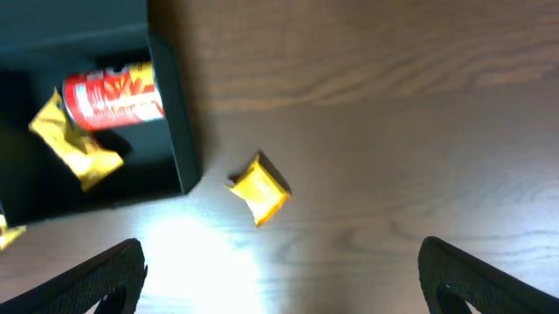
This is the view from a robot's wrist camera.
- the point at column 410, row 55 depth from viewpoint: 38.3 centimeters
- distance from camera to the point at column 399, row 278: 42.7 centimeters
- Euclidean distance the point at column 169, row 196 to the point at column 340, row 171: 22.6 centimeters
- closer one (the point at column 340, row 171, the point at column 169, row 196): The point at column 169, row 196
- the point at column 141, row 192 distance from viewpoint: 38.2 centimeters
